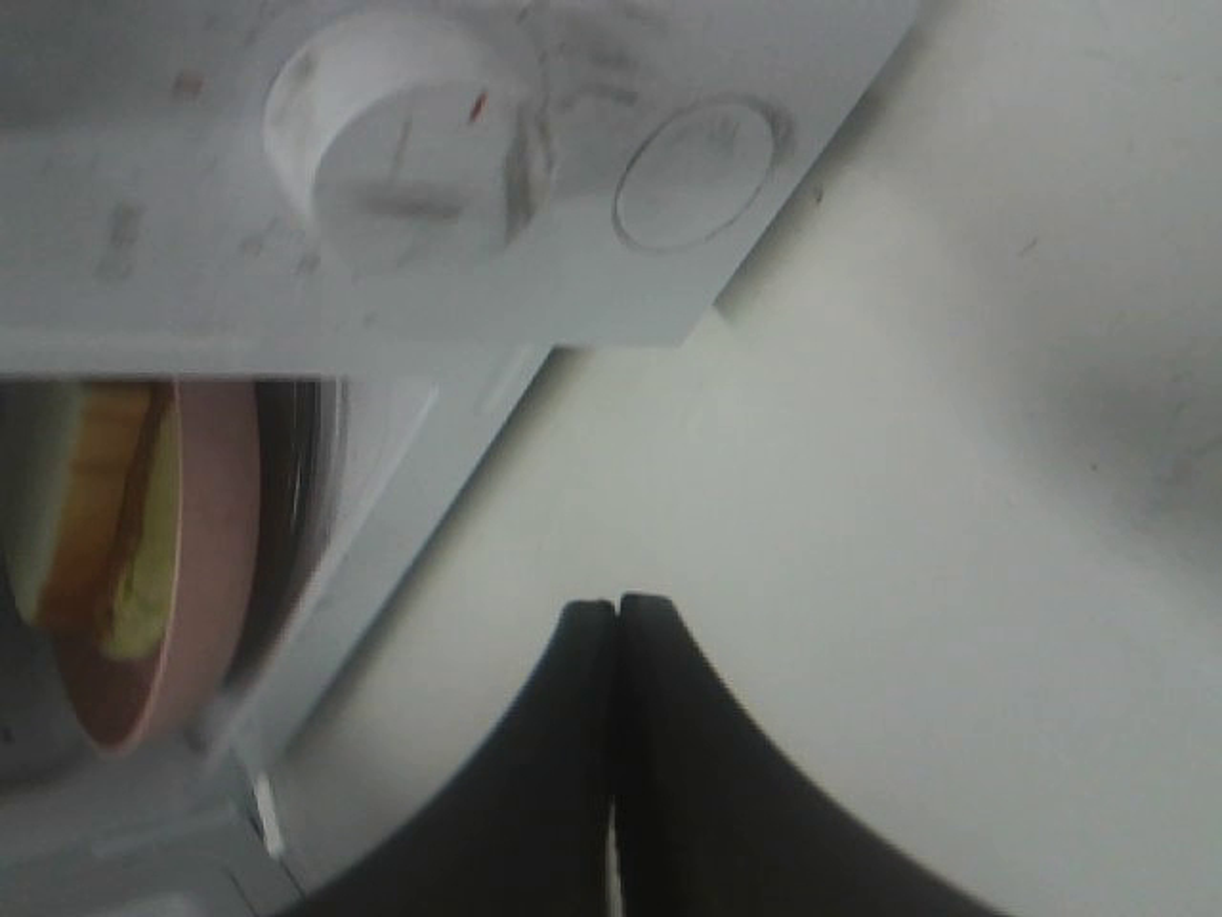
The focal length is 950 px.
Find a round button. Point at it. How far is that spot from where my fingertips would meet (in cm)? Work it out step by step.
Where the fingertips would meet: pixel (612, 672), depth ≈ 12.0 cm
Round button: pixel (701, 172), depth ≈ 18.0 cm
Ahead = object depth - fingertip depth = 18.0 - 12.0 = 6.0 cm
Right of the fingertips ≈ 1.7 cm
Down from the fingertips ≈ -7.8 cm
Straight-line distance = sqrt(ahead^2 + right^2 + down^2) = sqrt(6.0^2 + 1.7^2 + (-7.8)^2) = 10.0 cm
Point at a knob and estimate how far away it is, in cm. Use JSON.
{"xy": [405, 134], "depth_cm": 12.1}
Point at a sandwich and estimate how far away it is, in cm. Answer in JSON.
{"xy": [86, 505], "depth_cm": 34.9}
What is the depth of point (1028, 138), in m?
0.181
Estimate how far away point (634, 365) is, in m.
0.260
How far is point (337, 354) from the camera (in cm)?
17.2
